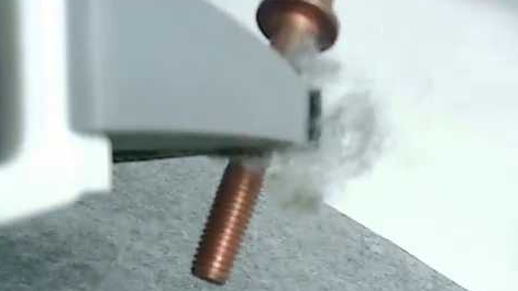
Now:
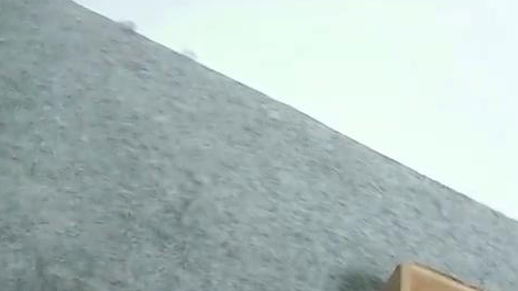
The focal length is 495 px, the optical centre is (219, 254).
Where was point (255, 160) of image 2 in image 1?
out of view
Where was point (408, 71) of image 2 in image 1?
[514, 225]
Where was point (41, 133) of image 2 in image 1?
[171, 245]
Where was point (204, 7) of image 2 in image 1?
hidden
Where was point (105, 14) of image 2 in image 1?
hidden
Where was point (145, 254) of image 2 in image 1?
out of view
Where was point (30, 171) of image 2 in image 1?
[159, 279]
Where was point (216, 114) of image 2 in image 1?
[321, 243]
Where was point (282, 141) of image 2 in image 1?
[382, 274]
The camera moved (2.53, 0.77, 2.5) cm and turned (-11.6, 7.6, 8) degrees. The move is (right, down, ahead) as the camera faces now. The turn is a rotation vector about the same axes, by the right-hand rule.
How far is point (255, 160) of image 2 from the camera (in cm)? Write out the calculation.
Match in image 1: out of view, so can't triangulate
Depth ≈ 36.2 cm
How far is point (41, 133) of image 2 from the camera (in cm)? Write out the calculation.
Match in image 1: (171, 245)
Lens distortion: small
Without the rotation = (171, 245) rotated by (11.6, -7.6, -8) degrees = (93, 154)
Shift in x = 93 - 41 = 52 px
Pixels from centre = 93 - 219 = -126 px
Depth = (focal length × move right - pixels from centre × move ahead) / shift = (495 × 2.53 - (-126) × 2.5) / 52 = (1252.35 - (-315)) / 52 = 1567.35 / 52 = 30.1 cm
